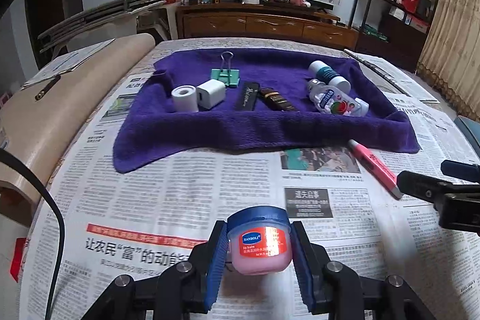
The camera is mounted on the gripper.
The small pink lip-balm jar: how wide, in cm? Just the number.
3.2

Can you measure the green binder clip located at (228,75) to the small pink lip-balm jar located at (258,231), in cm? Just the number.
24.8

Of the green binder clip and the small pink lip-balm jar, which is a longer way from the camera?
green binder clip

Which is at less depth: the purple towel or the blue lid?
blue lid

